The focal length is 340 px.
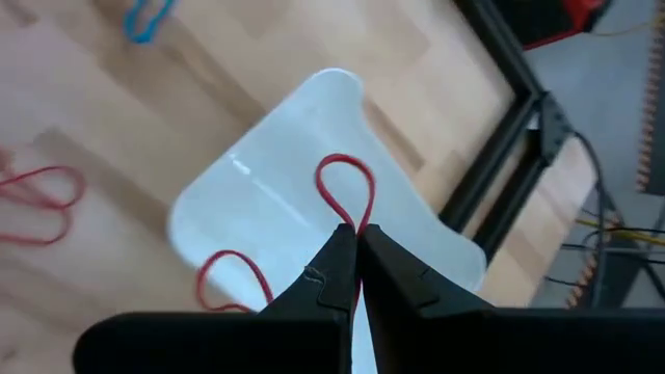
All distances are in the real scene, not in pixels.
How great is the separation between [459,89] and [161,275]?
1.032ft

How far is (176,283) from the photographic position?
0.24m

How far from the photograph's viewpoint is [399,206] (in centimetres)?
26.8

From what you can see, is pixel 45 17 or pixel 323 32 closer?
pixel 45 17

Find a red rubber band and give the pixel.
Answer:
[322, 188]

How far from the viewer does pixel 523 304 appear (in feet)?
1.30

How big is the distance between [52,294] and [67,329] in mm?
25

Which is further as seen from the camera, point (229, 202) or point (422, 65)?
point (422, 65)

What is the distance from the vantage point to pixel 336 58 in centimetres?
28.3

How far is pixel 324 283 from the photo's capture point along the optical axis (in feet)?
0.22

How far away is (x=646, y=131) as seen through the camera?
2077 mm

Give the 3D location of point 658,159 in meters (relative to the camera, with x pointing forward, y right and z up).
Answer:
(2.152, 2.115, 0.160)

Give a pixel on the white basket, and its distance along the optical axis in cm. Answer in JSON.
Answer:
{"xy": [269, 197], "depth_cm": 26.2}

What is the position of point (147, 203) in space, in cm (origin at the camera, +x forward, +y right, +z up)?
(23.0, -12.5, -1.3)

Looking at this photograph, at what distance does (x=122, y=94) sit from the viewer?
0.723 feet

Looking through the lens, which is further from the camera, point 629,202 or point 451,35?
point 629,202

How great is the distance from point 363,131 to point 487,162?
5.57 inches

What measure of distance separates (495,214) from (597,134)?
2.04 m

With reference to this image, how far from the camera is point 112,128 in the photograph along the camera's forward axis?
0.720ft
